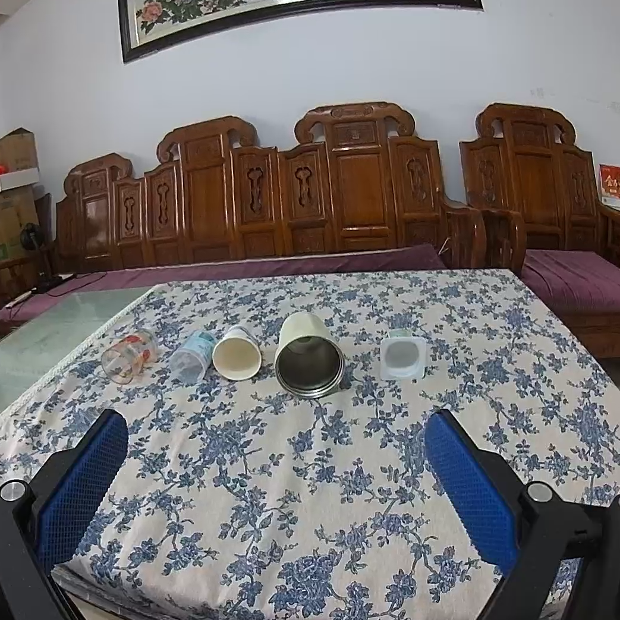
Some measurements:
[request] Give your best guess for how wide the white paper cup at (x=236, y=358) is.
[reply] approx. 0.077 m
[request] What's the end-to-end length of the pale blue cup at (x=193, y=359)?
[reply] approx. 0.093 m
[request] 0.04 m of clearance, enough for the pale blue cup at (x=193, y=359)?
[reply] nope
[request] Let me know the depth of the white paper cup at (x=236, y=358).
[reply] approx. 0.541 m
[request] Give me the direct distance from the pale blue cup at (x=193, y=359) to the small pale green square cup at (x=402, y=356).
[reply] approx. 0.303 m
